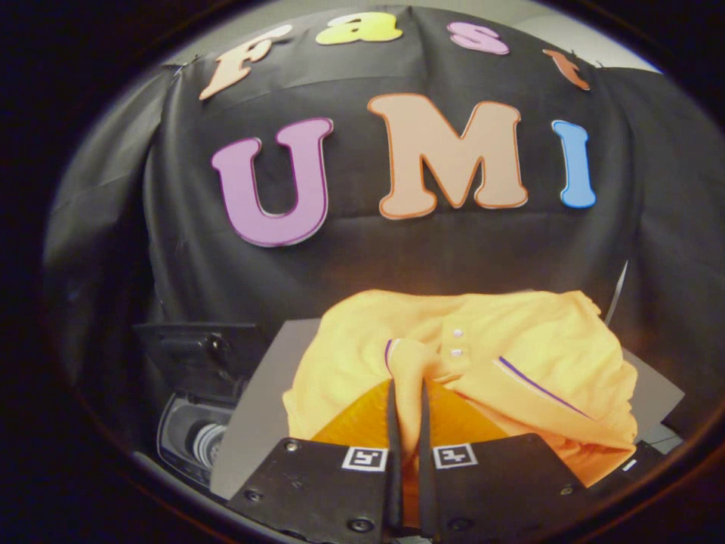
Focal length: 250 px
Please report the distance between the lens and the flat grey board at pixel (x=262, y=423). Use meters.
around 0.176 meters
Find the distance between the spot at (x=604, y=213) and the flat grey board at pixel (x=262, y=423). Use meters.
around 0.888 meters
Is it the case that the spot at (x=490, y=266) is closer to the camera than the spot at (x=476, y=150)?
no
